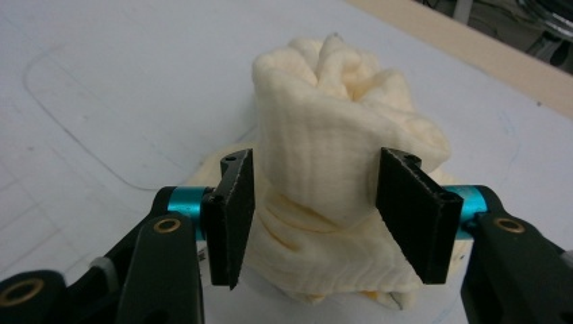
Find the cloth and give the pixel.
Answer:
(331,147)

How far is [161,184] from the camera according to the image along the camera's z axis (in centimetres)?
15.1

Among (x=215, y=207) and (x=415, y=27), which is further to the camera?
(x=415, y=27)

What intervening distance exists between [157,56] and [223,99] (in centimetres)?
6.2

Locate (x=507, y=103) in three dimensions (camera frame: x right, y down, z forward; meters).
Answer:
(0.156, -0.041, 0.206)

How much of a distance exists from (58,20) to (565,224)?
1.151 feet

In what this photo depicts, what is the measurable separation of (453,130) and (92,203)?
0.693ft

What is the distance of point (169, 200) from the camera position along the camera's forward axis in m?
0.079

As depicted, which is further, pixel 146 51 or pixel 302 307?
pixel 146 51

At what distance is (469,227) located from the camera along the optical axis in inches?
2.94

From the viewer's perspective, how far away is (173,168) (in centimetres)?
15.7

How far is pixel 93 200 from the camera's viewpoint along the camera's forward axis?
144 mm

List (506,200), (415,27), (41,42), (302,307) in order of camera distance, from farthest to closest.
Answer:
(415,27) > (41,42) > (506,200) > (302,307)

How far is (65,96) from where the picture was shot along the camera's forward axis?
0.177 m

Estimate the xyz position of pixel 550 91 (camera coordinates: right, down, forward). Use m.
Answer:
(0.201, -0.054, 0.222)

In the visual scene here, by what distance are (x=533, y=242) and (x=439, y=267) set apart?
20 millimetres

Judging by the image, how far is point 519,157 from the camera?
0.181 metres

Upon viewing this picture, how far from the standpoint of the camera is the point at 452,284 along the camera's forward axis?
0.137 metres
